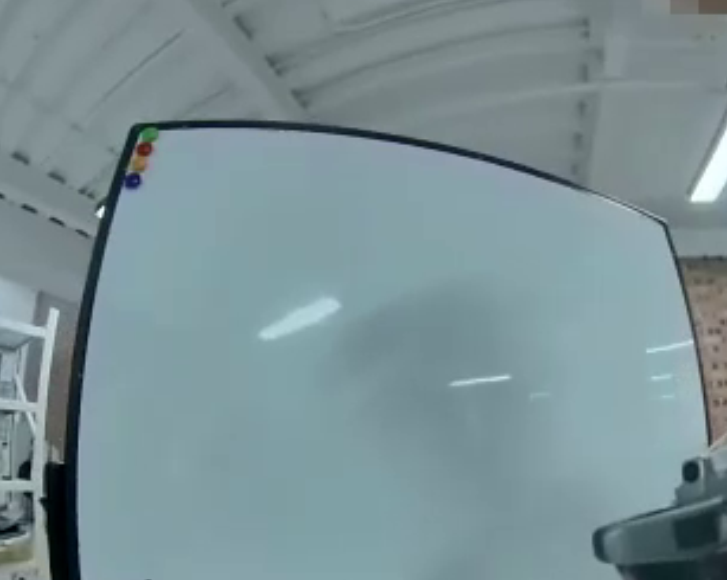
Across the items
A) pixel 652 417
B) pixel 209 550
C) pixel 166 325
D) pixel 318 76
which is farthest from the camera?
pixel 318 76

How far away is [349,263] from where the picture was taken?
0.538m

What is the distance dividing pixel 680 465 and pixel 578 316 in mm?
391

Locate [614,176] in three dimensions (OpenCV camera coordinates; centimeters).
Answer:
(154.6, -80.1, 209.4)

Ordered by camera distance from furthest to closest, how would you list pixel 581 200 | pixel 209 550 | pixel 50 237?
pixel 50 237 → pixel 581 200 → pixel 209 550

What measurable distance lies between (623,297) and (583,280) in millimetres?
113

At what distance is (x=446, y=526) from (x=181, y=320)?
45.5cm

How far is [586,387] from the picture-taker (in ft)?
1.778

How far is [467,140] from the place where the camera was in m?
2.133

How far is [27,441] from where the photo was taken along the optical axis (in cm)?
327.5

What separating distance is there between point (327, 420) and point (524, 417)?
299mm

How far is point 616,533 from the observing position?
0.542 ft

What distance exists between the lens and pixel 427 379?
48.4cm

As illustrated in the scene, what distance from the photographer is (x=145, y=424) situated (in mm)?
382

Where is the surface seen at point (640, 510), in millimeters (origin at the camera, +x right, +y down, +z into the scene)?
(514, 355, 470)

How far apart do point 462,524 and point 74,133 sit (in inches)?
99.11

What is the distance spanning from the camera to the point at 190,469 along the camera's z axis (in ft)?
1.213

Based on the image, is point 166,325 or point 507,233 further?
point 507,233

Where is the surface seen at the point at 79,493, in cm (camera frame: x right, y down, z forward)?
(-36.0, 22.7, 32.1)

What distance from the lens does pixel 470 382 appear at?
1.630 feet

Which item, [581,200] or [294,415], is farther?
[581,200]

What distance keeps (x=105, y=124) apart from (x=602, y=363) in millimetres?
2393

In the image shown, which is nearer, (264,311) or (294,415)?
(294,415)
